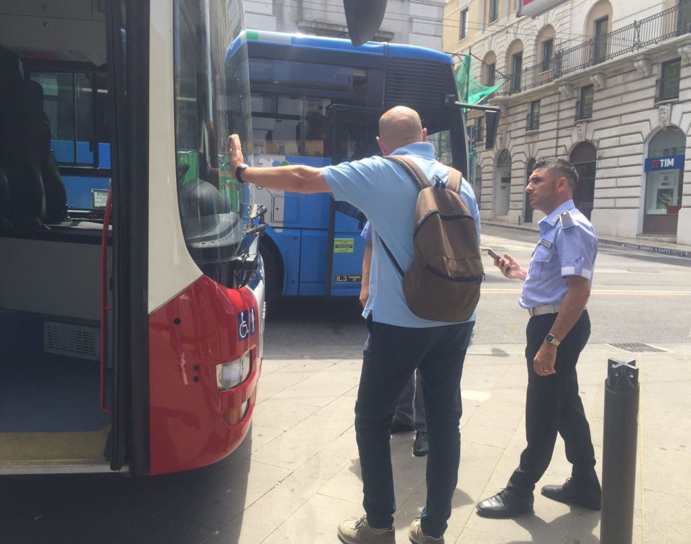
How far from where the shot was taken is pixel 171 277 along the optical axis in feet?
7.81

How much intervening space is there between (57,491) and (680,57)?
26795 mm

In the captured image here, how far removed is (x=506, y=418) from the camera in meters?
4.53

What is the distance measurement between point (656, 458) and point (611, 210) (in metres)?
25.5

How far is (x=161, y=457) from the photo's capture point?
2.46 meters

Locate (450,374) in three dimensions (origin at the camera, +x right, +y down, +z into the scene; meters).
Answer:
(0.46, 0.44, 2.65)

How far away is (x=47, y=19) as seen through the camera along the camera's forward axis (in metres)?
4.71

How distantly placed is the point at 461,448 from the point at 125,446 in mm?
2302

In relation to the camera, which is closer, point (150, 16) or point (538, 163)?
point (150, 16)

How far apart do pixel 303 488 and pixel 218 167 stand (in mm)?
1796

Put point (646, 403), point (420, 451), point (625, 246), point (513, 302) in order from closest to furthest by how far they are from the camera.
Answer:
point (420, 451) < point (646, 403) < point (513, 302) < point (625, 246)

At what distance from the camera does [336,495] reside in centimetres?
328

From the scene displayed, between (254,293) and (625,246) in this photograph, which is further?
(625,246)

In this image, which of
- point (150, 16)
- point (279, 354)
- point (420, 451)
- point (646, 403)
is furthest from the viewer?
point (279, 354)

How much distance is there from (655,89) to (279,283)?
23162mm

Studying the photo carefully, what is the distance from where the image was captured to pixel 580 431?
3135mm

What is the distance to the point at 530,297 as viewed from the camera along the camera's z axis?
3061 millimetres

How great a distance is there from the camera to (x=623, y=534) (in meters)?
2.17

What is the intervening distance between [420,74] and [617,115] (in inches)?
894

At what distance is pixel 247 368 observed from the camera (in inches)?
106

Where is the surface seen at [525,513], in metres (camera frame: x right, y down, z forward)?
(0.93, 1.25, 3.15)

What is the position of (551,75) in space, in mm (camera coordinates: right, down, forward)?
(10587, -10068, 31297)
